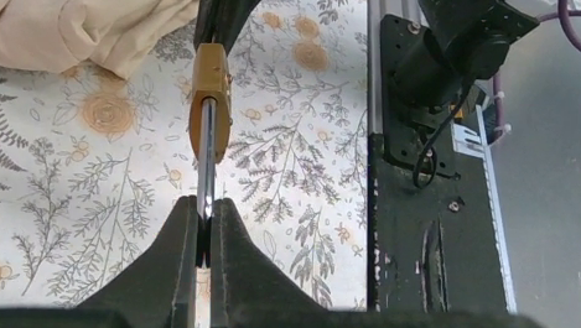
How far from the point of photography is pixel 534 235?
1.740ft

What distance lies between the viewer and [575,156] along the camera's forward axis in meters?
0.615

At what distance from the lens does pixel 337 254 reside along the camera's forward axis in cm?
44.1

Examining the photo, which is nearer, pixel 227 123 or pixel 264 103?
pixel 227 123

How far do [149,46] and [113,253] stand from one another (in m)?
0.194

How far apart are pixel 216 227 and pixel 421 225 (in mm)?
394

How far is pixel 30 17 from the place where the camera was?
1.177 feet

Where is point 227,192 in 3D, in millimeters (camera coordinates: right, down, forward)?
(-52, 23, 429)

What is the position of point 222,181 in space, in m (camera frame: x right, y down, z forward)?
(-0.057, 0.014, 0.433)

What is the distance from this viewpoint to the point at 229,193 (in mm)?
430

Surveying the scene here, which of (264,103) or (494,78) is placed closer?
(264,103)

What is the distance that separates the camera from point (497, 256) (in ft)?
1.632

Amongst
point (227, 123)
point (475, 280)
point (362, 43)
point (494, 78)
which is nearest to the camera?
point (227, 123)

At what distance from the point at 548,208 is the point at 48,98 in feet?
1.563

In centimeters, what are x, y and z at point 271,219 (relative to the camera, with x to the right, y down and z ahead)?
(-1.7, 4.4, 43.3)

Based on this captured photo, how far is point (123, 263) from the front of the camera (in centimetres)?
36.8

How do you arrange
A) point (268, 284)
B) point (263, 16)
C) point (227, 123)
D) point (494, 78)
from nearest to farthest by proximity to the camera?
point (268, 284), point (227, 123), point (263, 16), point (494, 78)

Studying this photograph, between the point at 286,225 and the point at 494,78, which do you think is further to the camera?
the point at 494,78

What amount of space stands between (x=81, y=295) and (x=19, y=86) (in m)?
0.180

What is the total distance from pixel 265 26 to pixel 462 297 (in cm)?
31.0

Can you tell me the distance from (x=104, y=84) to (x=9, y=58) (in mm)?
82

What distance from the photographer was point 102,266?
361 mm

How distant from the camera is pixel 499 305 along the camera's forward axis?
472 mm
